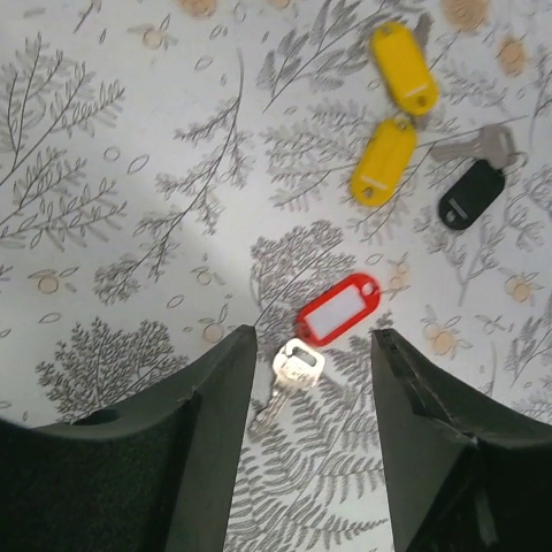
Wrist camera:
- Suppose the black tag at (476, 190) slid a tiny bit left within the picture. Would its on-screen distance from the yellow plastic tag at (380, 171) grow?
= no
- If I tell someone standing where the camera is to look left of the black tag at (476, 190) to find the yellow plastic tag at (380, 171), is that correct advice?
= yes
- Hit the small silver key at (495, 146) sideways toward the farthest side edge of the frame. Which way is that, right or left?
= left
